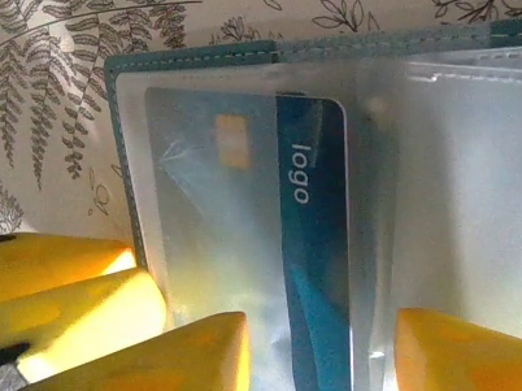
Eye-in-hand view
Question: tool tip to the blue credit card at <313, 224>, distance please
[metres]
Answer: 0.021 m

